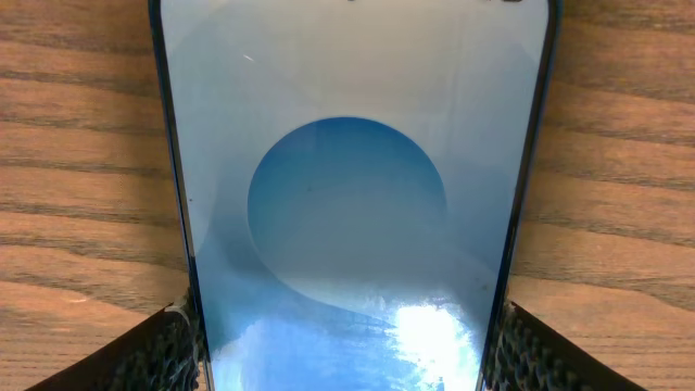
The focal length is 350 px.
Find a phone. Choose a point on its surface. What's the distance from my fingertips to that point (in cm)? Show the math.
Where the fingertips would meet: at (347, 320), depth: about 9.5 cm
Phone: at (353, 106), depth: about 7.3 cm
Forward = object depth - fingertip depth = 7.3 - 9.5 = -2.2 cm
Right of the fingertips: about 0.2 cm
Down from the fingertips: about -5.2 cm
Distance = sqrt(forward^2 + right^2 + down^2) = sqrt((-2.2)^2 + 0.2^2 + (-5.2)^2) = 5.6 cm
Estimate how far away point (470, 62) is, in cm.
7.0
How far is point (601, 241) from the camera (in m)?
0.088
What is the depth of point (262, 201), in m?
0.080
